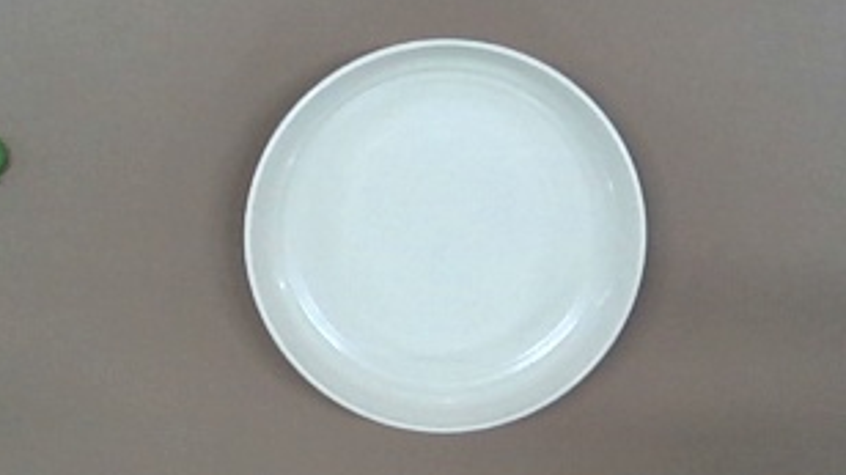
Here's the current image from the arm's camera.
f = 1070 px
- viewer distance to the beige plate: 54.4cm
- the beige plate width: 19.9cm
